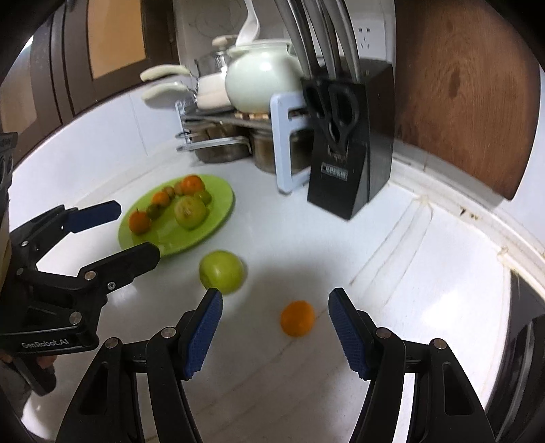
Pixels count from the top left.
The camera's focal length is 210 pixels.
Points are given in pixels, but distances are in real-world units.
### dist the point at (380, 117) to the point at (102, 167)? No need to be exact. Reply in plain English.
That's roughly 637 mm.

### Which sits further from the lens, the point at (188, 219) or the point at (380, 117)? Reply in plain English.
The more distant is the point at (188, 219).

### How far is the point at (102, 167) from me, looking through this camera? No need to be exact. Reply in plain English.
Estimated at 405 mm.

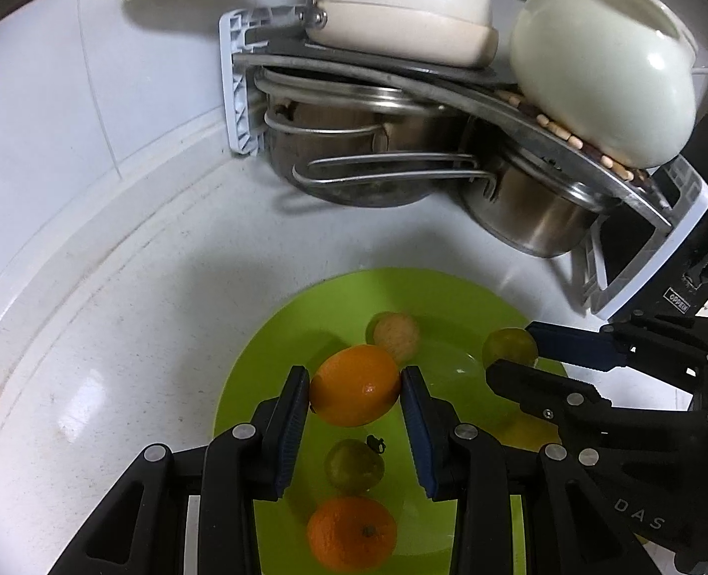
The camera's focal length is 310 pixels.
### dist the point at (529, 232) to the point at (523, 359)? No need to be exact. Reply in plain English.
That's roughly 160 mm.

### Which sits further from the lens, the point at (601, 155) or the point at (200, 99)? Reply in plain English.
The more distant is the point at (200, 99).

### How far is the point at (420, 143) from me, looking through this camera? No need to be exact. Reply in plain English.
Estimated at 217 mm.

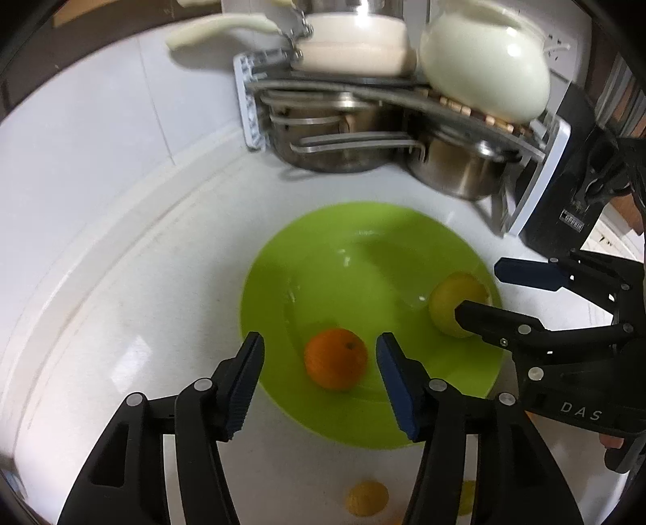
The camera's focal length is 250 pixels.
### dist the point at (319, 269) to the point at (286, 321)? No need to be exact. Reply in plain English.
That's roughly 57 mm.

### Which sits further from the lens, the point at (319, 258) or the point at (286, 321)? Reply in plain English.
The more distant is the point at (319, 258).

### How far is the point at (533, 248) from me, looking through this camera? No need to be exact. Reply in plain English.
Estimated at 235 mm.

